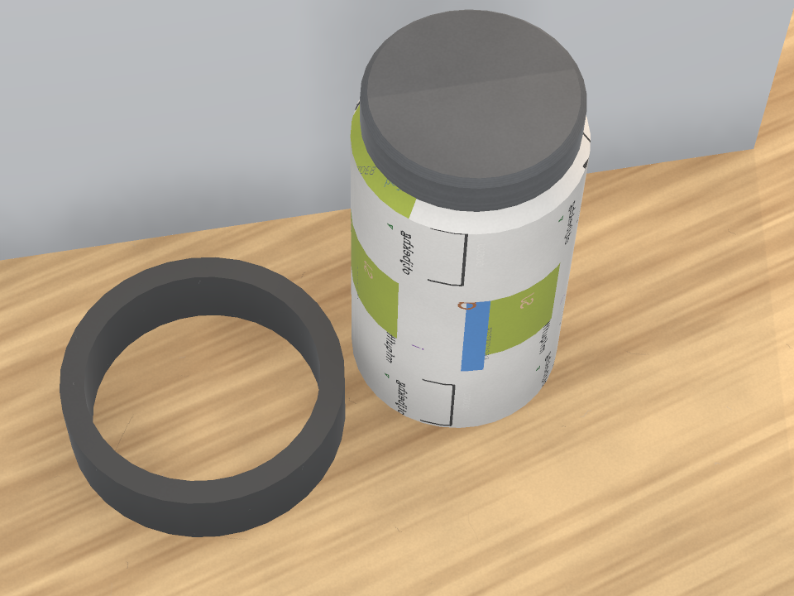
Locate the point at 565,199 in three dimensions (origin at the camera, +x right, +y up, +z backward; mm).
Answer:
(48, 28, -547)

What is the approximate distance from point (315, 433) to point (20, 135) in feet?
0.44

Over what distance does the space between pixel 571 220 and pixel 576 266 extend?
11.4cm

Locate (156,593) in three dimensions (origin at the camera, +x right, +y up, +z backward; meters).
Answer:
(-0.076, -0.093, -0.608)

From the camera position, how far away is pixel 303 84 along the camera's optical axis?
625 millimetres

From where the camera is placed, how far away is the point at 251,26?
0.60m

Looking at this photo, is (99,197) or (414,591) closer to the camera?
(414,591)

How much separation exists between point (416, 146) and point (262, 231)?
161 millimetres

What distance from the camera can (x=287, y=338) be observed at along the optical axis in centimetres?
65.7

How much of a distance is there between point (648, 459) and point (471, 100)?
0.16 m

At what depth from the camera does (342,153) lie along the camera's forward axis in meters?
0.66

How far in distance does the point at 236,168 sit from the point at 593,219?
5.09 inches

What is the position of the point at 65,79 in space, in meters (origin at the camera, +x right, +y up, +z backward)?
(-0.103, 0.068, -0.600)

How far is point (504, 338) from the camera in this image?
59.1 cm

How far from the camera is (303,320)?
0.63 m

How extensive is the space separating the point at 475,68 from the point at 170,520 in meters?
0.18

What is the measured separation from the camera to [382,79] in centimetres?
54.3

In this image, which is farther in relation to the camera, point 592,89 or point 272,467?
point 592,89

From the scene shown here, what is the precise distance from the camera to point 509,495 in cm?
62.8

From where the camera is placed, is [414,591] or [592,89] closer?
[414,591]

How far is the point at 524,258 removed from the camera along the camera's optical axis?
55.7cm
